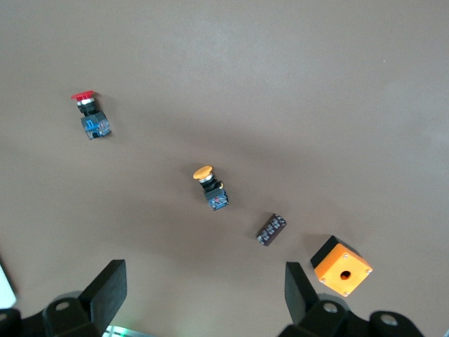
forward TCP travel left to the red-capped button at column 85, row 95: 31 cm.
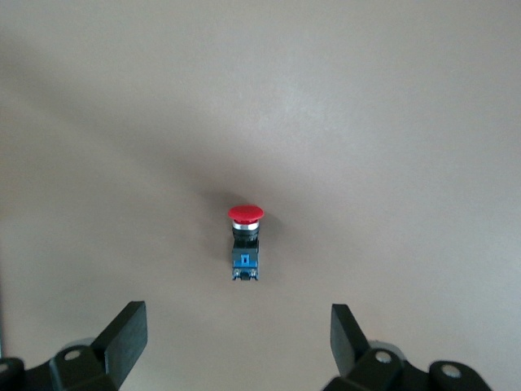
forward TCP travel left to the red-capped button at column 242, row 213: 18 cm.
